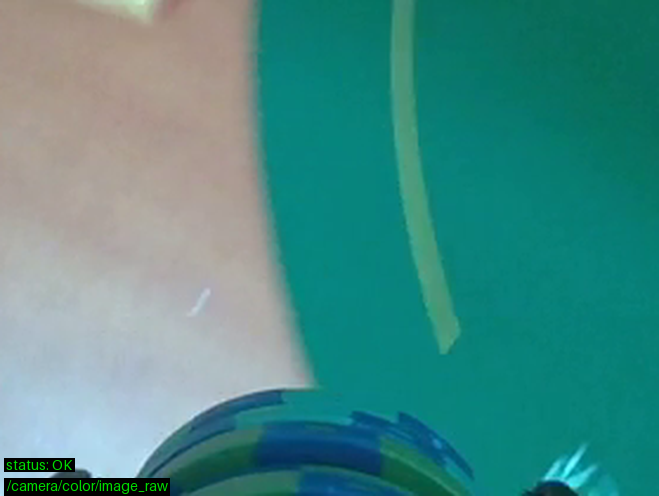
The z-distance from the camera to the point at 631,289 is 0.22 metres.
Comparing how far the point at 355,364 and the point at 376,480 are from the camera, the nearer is the point at 376,480.
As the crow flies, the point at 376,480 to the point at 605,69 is 0.16 metres.
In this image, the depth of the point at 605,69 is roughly 0.22 metres.
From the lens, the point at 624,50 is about 0.22 metres away.
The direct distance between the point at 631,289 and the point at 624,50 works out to 0.06 metres.
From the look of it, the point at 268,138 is 0.22 metres from the camera.
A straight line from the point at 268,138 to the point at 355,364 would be 0.06 metres long.
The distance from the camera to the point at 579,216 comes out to 0.22 metres.
